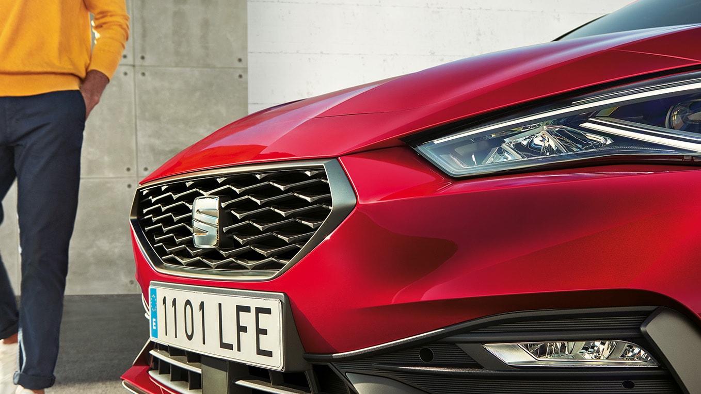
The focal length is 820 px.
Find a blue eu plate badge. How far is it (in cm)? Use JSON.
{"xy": [154, 313], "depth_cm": 160.0}
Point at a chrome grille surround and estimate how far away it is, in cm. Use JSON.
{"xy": [244, 218], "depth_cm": 144.7}
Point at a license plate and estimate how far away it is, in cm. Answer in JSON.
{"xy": [219, 323], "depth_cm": 142.9}
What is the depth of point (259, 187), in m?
1.430
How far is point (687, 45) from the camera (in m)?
1.277
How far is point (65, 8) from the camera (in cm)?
206.3
